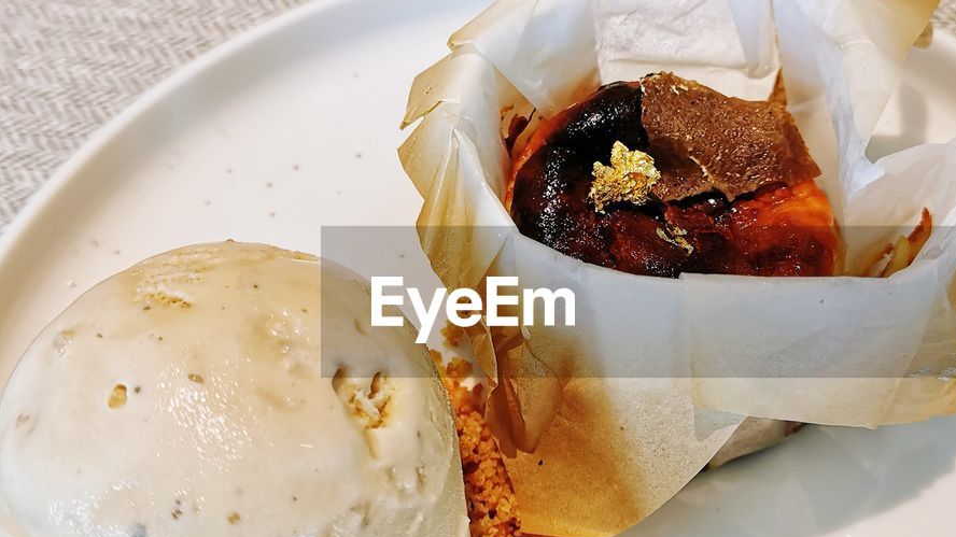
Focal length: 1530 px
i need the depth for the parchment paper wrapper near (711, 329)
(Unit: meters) 0.18 meters
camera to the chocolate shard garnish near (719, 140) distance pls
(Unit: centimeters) 21 centimeters
